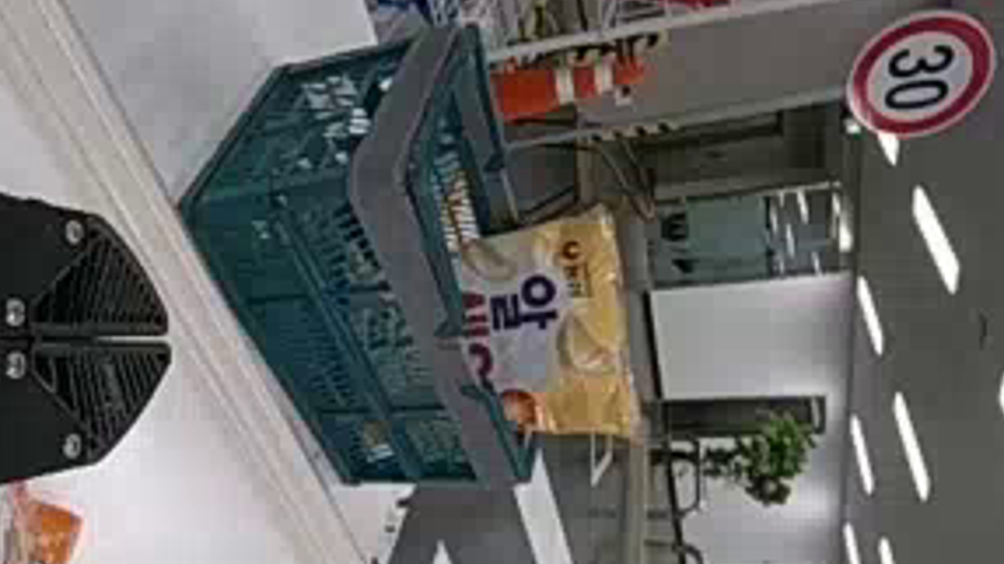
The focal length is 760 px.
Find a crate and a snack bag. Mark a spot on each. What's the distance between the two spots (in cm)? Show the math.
Crate: pixel (351, 183), depth ≈ 42.4 cm
Snack bag: pixel (536, 274), depth ≈ 60.5 cm
Gap in the image plane ≈ 14.0 cm
Depth gap = 60.5 - 42.4 = 18.1 cm
Total distance = √(gap in the image plane² + depth gap²) = √(14.0² + 18.1²) = 22.9 cm
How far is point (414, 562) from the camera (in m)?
2.64
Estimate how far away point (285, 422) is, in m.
0.49
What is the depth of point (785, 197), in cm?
858.9
